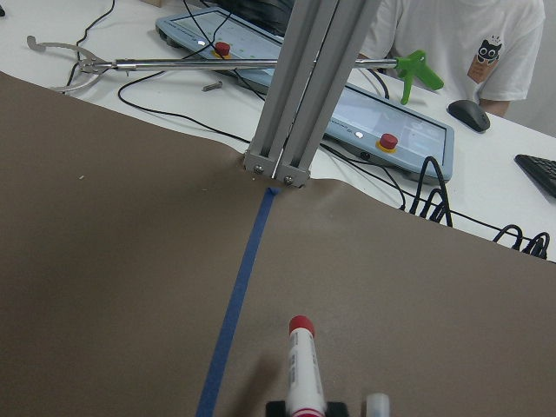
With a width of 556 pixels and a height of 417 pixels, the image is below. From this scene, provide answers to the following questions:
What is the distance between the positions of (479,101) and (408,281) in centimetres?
109.3

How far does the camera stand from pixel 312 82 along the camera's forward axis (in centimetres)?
34.9

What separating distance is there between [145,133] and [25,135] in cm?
10.8

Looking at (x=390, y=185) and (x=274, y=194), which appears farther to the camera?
(x=390, y=185)

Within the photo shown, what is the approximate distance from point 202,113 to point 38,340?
1.626 ft

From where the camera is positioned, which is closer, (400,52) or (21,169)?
(21,169)

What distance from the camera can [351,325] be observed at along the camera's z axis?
12.77 inches

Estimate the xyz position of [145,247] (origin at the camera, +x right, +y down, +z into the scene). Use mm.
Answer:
(-105, 29, 320)

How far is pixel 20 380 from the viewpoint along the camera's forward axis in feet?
0.75

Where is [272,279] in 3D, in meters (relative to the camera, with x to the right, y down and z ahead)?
(-0.005, 0.057, 0.334)

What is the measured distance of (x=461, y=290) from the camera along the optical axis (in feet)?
1.28

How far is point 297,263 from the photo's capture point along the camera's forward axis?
0.35 metres

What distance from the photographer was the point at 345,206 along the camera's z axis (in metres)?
0.43

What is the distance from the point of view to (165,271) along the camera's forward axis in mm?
310

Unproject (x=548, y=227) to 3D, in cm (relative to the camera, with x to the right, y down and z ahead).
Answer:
(49.3, 3.1, 73.2)

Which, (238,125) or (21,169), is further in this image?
(238,125)

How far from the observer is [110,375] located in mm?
246

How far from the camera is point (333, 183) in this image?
440 mm

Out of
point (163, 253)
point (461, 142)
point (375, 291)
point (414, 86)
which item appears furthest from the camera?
point (414, 86)

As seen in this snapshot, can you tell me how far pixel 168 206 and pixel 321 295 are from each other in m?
0.15

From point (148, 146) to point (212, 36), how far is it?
0.52 metres

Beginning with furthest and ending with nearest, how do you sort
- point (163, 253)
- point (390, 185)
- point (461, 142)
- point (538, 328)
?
point (461, 142) → point (390, 185) → point (538, 328) → point (163, 253)
